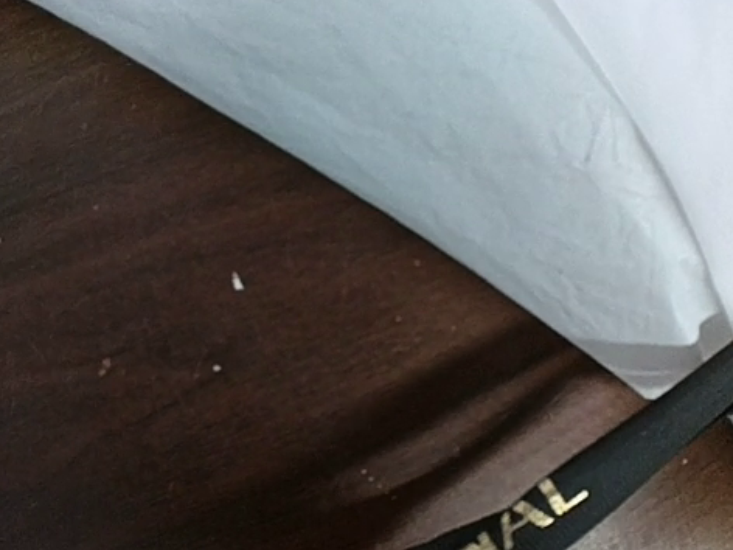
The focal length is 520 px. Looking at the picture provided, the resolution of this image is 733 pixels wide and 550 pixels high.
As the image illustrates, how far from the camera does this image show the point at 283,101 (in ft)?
0.41

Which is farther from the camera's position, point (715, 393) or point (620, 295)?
point (620, 295)

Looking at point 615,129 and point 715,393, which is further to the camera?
point 615,129

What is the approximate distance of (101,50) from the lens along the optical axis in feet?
0.47

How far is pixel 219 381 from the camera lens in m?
0.12

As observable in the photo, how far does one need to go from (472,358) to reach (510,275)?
2.3cm

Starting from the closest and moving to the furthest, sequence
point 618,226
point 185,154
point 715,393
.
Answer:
point 715,393 < point 618,226 < point 185,154

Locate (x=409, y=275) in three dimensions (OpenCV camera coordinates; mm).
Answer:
(11, 0, 132)

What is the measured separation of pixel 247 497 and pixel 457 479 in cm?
5.0

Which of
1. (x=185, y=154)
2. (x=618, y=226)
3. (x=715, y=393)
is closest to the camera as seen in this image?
(x=715, y=393)

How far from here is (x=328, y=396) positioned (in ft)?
0.40

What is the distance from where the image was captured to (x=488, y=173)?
115mm

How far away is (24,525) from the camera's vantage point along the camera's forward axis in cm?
10.1

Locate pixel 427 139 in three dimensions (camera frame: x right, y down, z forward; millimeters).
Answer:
(14, -31, 116)

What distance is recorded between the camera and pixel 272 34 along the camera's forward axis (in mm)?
114

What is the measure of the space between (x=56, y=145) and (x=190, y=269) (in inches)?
2.33

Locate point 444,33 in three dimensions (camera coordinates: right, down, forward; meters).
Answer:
(0.017, -0.054, 0.108)

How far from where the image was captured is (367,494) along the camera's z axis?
4.52 inches

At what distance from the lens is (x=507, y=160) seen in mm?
113

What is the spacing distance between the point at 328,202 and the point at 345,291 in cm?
2.4

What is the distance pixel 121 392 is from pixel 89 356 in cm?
1.3

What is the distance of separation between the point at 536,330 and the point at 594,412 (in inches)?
1.09
